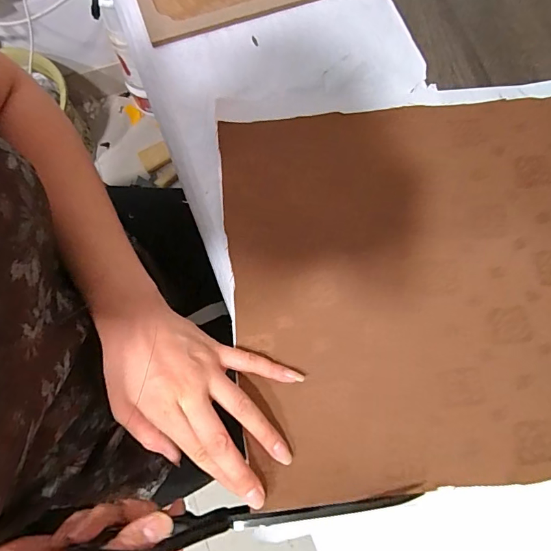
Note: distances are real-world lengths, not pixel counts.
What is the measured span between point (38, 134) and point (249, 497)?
32.4 cm

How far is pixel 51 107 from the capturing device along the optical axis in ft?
1.136

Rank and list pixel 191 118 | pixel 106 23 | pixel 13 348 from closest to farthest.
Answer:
pixel 13 348
pixel 191 118
pixel 106 23

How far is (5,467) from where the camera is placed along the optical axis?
0.248 metres

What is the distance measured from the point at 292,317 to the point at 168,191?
0.330 meters

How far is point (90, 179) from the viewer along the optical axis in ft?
1.197

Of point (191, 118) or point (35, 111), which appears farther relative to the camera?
point (191, 118)

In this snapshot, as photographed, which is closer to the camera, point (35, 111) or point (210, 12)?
point (35, 111)

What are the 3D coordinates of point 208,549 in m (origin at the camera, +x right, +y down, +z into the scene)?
(-0.148, 0.598, 1.021)

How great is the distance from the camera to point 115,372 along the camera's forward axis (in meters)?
0.331

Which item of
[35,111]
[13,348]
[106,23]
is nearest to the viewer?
[13,348]

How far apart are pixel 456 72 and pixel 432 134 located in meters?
0.072

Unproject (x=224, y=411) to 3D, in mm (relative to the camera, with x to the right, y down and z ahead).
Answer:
(-38, 98, 328)

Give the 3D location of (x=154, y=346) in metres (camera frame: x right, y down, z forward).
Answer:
(-0.093, 0.052, 0.333)

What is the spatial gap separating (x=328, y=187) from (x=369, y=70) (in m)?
0.126

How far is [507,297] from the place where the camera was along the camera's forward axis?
1.199 ft

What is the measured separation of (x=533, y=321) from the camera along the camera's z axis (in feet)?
1.194

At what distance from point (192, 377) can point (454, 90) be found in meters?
0.352

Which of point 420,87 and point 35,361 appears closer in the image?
point 35,361

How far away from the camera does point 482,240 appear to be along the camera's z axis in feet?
1.221

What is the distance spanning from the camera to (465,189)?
379mm

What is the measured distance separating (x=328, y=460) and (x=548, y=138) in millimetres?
347

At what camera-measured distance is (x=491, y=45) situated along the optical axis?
0.396 metres
